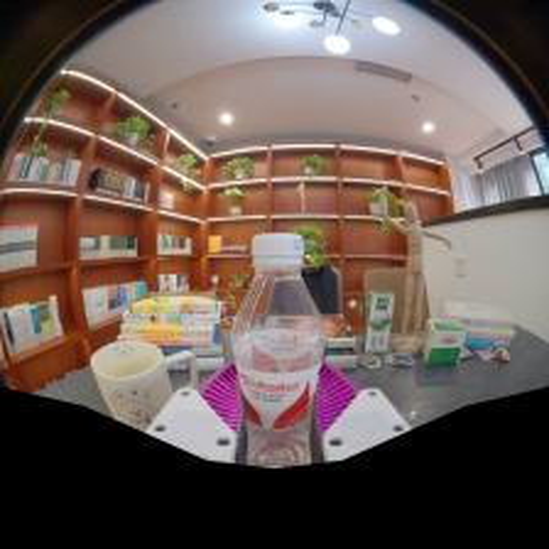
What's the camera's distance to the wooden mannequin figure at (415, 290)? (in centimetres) 38.5 centimetres
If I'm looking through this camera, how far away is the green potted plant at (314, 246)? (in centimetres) 220.5 centimetres
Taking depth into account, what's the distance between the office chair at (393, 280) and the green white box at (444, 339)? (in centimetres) 73.4 centimetres
